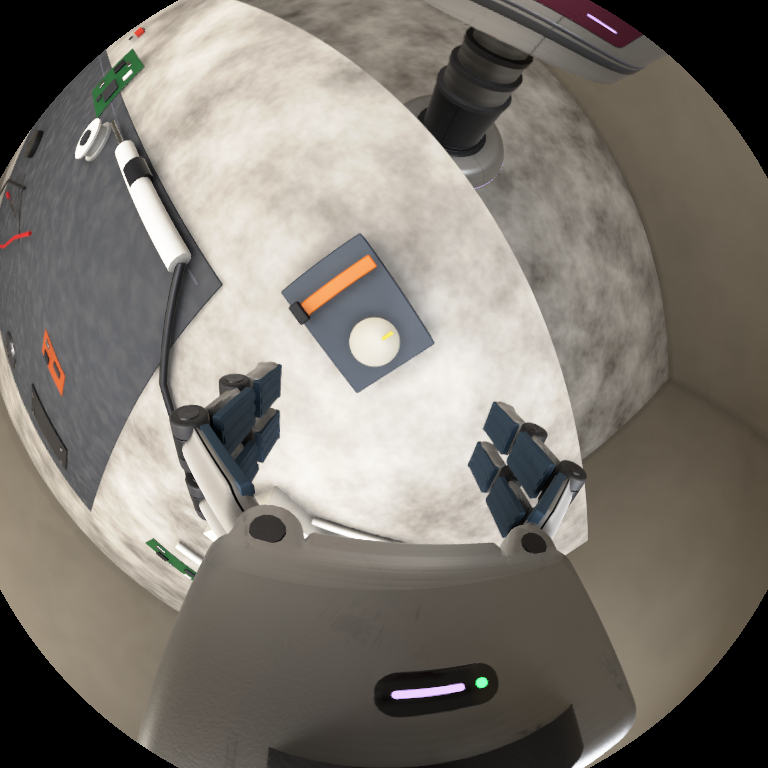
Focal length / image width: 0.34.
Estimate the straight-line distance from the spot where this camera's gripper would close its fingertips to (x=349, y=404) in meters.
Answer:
0.225

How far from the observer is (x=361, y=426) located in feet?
1.249

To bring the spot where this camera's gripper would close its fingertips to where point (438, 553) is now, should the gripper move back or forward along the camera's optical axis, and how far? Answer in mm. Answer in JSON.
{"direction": "back", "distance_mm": 98}

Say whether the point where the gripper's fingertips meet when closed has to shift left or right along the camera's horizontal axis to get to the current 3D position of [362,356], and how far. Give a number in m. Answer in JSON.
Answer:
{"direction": "left", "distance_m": 0.023}

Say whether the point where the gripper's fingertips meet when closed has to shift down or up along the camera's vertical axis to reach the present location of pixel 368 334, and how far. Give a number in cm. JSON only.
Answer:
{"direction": "up", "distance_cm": 7.2}

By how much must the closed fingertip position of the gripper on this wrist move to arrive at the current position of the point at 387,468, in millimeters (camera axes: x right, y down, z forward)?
(6, 116, 263)

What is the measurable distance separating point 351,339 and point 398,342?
0.050 meters

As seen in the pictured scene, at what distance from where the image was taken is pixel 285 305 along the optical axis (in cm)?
31.4

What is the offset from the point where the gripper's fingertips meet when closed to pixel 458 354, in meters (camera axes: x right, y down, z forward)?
(0.101, -0.061, 0.197)

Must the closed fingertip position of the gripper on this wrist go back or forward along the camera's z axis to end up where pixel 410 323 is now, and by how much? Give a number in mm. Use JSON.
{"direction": "forward", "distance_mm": 136}

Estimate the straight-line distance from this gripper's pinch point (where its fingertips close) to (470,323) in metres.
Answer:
0.237

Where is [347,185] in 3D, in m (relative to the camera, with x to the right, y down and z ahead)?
(-0.045, -0.247, 0.259)

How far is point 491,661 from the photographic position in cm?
2.2

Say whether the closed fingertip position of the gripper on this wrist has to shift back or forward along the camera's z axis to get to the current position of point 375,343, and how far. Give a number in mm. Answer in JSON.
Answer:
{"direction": "forward", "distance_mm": 121}

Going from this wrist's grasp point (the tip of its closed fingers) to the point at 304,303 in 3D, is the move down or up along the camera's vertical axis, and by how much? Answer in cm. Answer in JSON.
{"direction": "up", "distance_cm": 10.6}

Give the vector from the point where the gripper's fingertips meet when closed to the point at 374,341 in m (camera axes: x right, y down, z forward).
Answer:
(-0.010, -0.065, 0.120)

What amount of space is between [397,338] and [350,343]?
0.165ft

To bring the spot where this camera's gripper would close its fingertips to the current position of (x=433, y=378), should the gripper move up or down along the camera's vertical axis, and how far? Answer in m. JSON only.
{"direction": "up", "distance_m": 0.029}

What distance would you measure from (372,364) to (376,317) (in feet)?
0.167

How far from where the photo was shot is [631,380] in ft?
3.879
